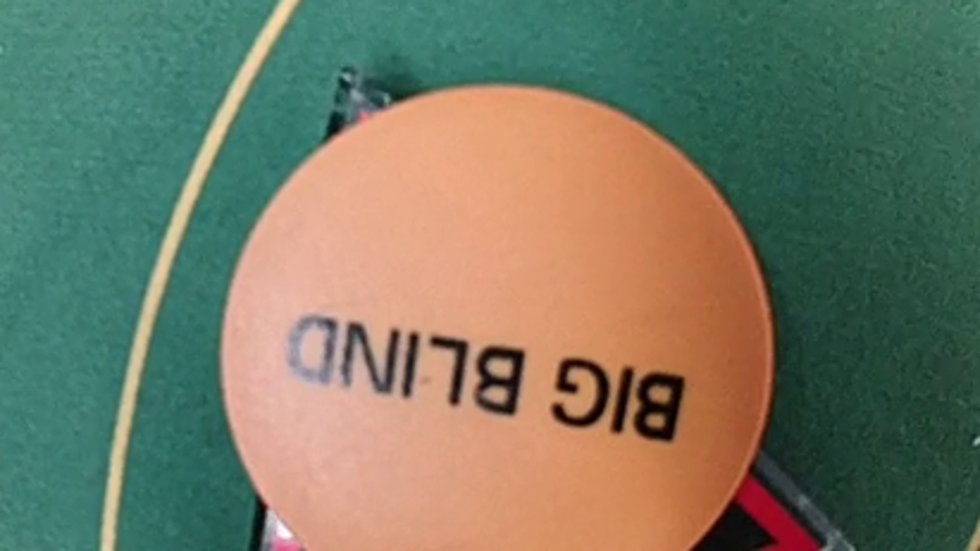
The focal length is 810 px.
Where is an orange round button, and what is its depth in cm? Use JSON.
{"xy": [499, 330], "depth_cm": 6.7}
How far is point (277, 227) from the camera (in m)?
0.067
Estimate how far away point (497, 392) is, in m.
0.068
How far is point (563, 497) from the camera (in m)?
0.069
